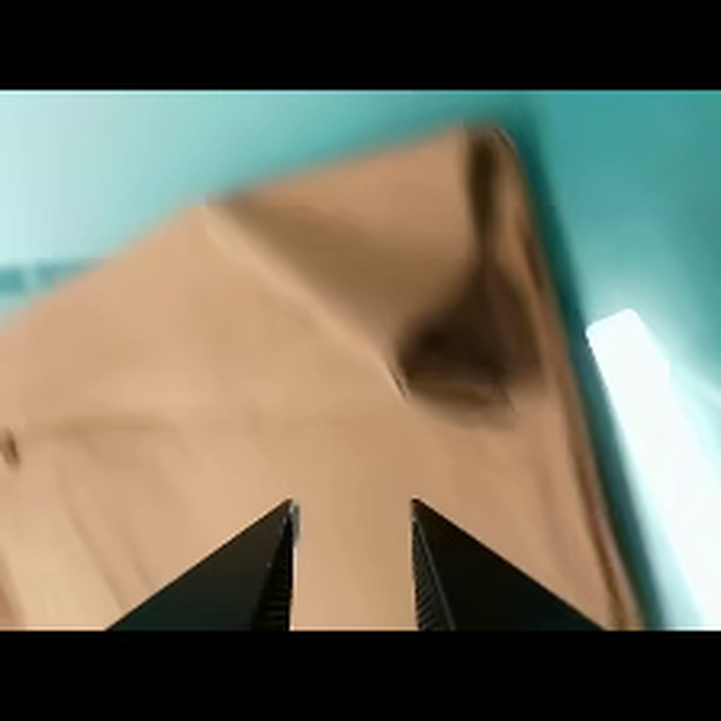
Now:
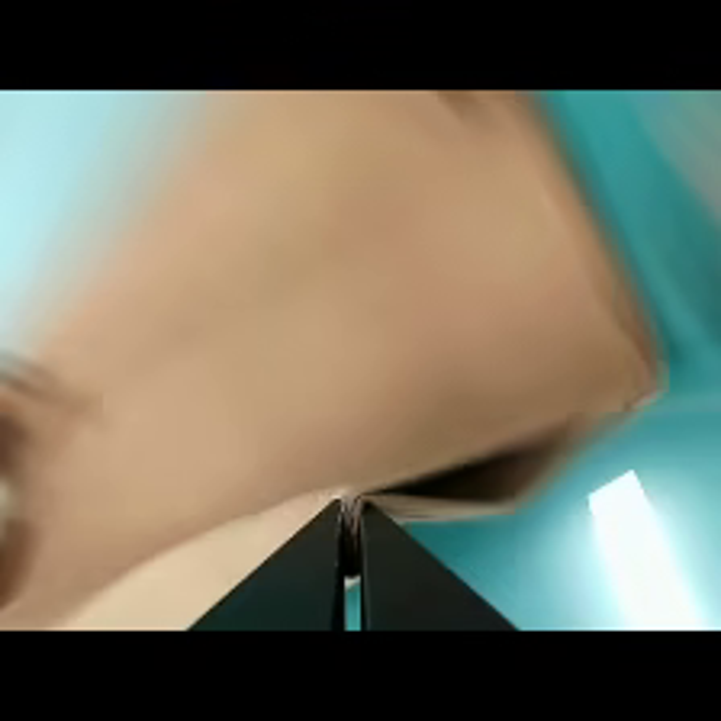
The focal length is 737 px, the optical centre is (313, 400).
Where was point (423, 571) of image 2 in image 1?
on the gripper
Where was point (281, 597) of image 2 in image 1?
on the gripper
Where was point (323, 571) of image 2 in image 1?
on the gripper
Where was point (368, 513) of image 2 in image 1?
on the gripper
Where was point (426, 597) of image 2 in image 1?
on the gripper
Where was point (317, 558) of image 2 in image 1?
on the gripper
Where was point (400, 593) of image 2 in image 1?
on the gripper
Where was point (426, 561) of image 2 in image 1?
on the gripper
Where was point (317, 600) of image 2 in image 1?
on the gripper
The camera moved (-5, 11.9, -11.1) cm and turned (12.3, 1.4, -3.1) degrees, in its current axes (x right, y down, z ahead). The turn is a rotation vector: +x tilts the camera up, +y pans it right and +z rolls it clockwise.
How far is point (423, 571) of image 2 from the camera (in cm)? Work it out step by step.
Same point in image 1: it moves with the camera, so can't triangulate
Depth ≈ 12.3 cm
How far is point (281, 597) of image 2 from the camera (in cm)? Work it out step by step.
Same point in image 1: it moves with the camera, so can't triangulate
Depth ≈ 11.4 cm
